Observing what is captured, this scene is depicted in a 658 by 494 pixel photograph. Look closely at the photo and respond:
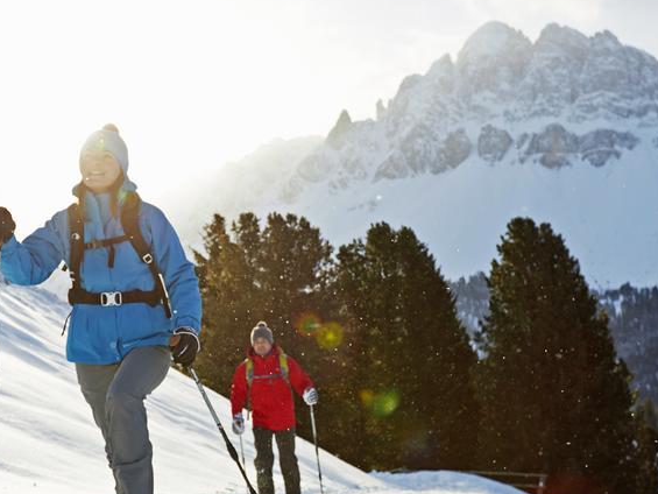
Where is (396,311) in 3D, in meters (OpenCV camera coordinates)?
(2.88, 2.84, 32.59)

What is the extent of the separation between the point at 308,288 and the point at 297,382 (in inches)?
650

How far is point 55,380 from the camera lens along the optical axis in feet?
38.9

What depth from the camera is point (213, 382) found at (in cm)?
2460

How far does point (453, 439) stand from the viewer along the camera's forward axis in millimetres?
31586

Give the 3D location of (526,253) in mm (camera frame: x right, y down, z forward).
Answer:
(7627, 262, 29761)

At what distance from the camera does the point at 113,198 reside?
4.72 metres

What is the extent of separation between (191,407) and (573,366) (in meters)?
18.0

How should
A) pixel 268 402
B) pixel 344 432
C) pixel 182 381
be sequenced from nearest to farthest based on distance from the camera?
pixel 268 402 < pixel 182 381 < pixel 344 432

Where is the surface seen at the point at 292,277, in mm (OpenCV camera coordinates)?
(-1281, 1080, 25387)

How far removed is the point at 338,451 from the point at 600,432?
378 inches

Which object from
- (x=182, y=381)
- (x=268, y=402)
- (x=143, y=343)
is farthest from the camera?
(x=182, y=381)

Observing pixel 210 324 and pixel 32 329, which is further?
pixel 210 324

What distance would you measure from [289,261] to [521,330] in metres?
9.70

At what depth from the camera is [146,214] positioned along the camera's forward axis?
472 centimetres

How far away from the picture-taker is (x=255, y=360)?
9341 millimetres

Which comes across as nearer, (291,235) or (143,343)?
(143,343)

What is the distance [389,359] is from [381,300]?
2.80 m

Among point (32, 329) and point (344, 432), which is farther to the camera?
point (344, 432)

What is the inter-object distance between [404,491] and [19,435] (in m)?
6.99

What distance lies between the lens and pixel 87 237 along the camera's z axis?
4.69 m

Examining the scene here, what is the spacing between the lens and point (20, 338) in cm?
1436

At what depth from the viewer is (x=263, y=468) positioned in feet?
29.0
